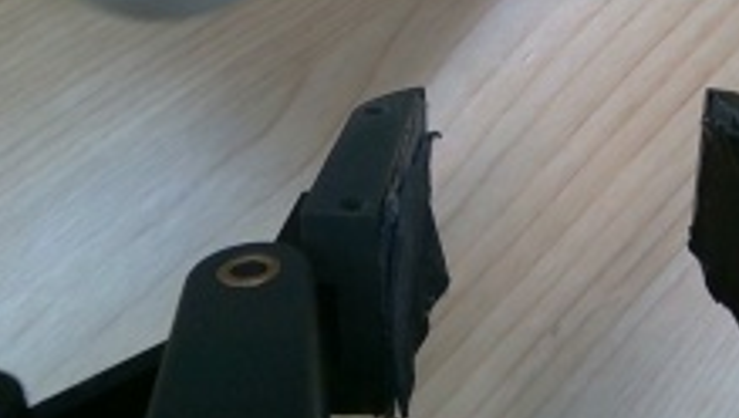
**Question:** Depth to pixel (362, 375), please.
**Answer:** Depth: 8.0 cm.

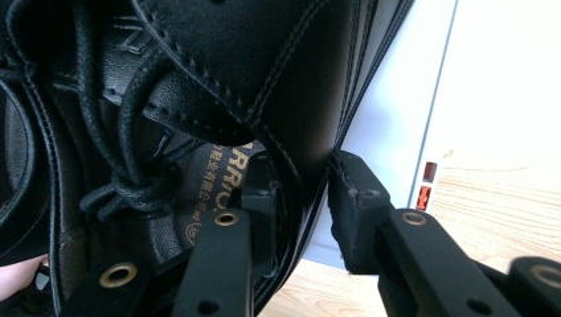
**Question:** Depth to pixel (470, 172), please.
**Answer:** Depth: 28.7 cm.

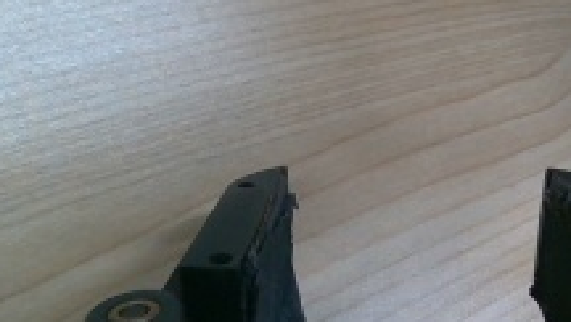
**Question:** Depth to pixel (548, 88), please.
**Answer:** Depth: 15.5 cm.

